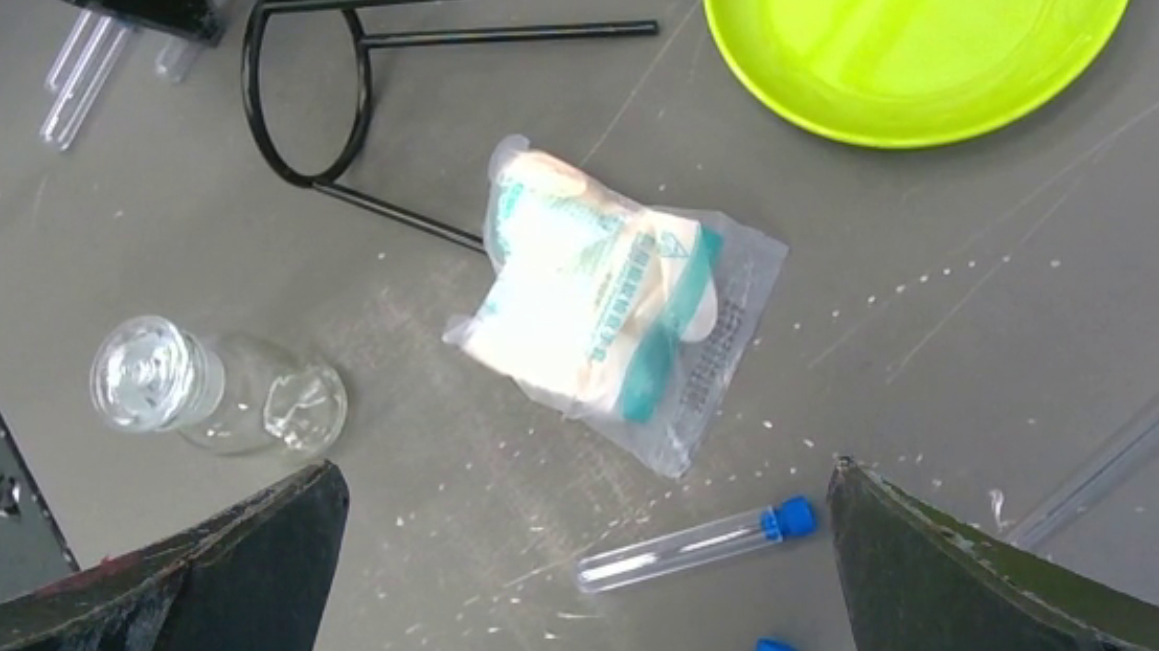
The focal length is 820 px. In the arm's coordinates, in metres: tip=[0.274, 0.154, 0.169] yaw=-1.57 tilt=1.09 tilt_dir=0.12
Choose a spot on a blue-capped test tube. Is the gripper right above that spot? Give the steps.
Blue-capped test tube: pixel (716, 541)
Where the gripper would land: (682, 519)
Error right in the image ≈ 0.013 m
Error up in the image ≈ -0.008 m
Image right, in the arm's axes = (cos(yaw), sin(yaw)) = (cos(-1.57), sin(-1.57)) = (0.001, -1.000)
Image up, in the arm's axes = (-sin(yaw), cos(yaw)) = (1.000, 0.001)
Move = error right × image right + error up × image up = 0.013 × (0.001, -1.000) + (-0.008) × (1.000, 0.001) = (-0.008, -0.013) m
Target = tip + move = (0.274, 0.154) + (-0.008, -0.013) = (0.266, 0.141) m
Distance to move = √((-0.008)² + (-0.013)²) = 0.015 m
Lined up (within 0.02 m)? 0.015 < 0.02, so yes
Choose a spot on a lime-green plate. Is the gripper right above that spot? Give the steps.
Lime-green plate: pixel (902, 7)
Where the gripper would land: (682, 519)
Error right in the image ≈ 0.089 m
Error up in the image ≈ 0.190 m
Image right, in the arm's axes = (cos(yaw), sin(yaw)) = (cos(-1.57), sin(-1.57)) = (0.001, -1.000)
Image up, in the arm's axes = (-sin(yaw), cos(yaw)) = (1.000, 0.001)
Move = error right × image right + error up × image up = 0.089 × (0.001, -1.000) + 0.190 × (1.000, 0.001) = (0.190, -0.089) m
Target = tip + move = (0.274, 0.154) + (0.190, -0.089) = (0.464, 0.065) m
Distance to move = √(0.190² + (-0.089)²) = 0.210 m
Lined up (within 0.02 m)? 0.210 ≥ 0.02, so no
